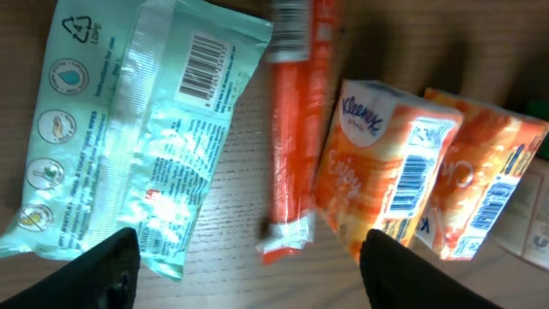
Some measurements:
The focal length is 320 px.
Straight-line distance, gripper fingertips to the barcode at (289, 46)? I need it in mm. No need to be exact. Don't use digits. Eighty-nine millimetres
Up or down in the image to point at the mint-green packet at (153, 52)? Up
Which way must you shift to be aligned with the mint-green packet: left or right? Left
